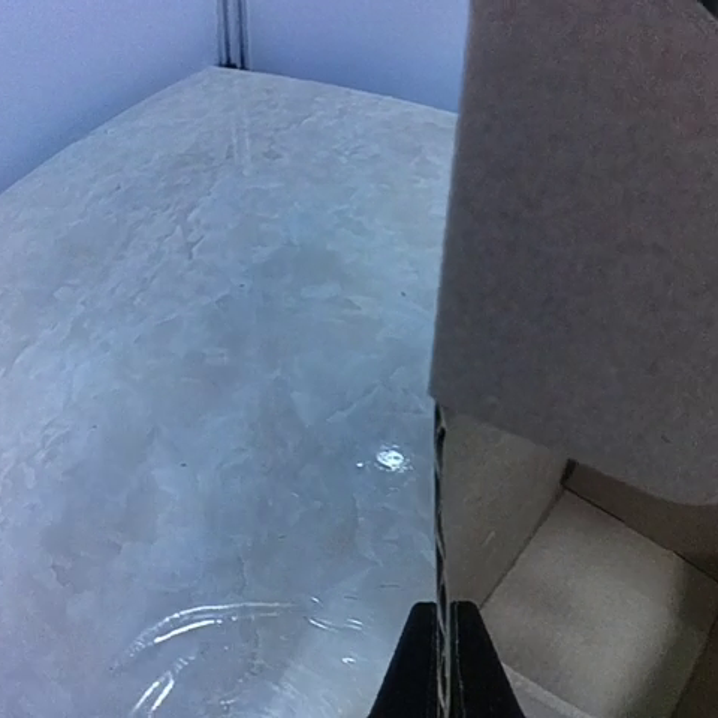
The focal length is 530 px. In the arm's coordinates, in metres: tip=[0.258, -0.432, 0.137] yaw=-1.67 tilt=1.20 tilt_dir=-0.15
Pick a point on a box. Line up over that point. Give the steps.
Box: pixel (631, 605)
Where the gripper would land: (406, 691)
Gap right in the image ≈ 0.098 m
Gap up in the image ≈ 0.032 m
Image right, in the arm's axes = (cos(yaw), sin(yaw)) = (cos(-1.67), sin(-1.67)) = (-0.099, -0.995)
Image up, in the arm's axes = (-sin(yaw), cos(yaw)) = (0.995, -0.099)
Move = gap right × image right + gap up × image up = 0.098 × (-0.099, -0.995) + 0.032 × (0.995, -0.099) = (0.022, -0.101) m
Goal = tip + move = (0.258, -0.432) + (0.022, -0.101) = (0.280, -0.533) m
Distance to move = √(0.022² + (-0.101)²) = 0.103 m
Lined up to begin with (within 0.02 m)? 0.103 ≥ 0.02, so no
